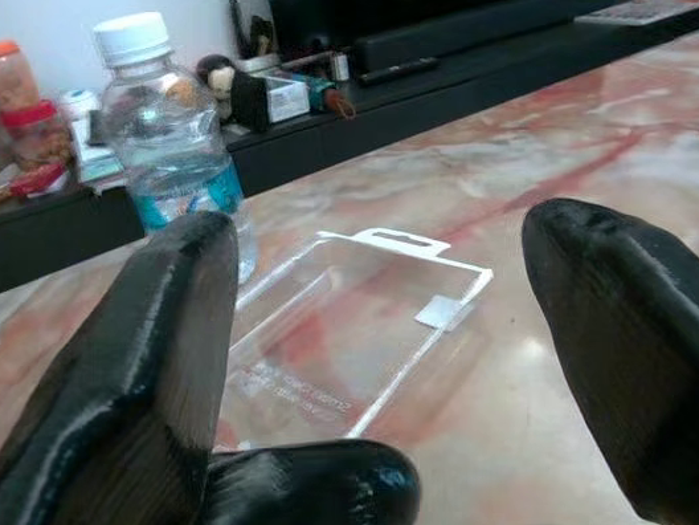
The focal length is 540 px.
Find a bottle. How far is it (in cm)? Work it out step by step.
Position in the image: (159, 125)
Edge pixels: (125, 166), (221, 137)
Size in the image = √((221 - 125)² + (166 - 137)²) = 100 px
Real size ≈ 4.6 cm
Depth = focal length × real size / size in the image = 540 × 4.6 / 100 = 24.8 cm
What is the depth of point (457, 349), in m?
0.215
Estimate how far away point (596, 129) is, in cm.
37.7
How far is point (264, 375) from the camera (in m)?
0.223
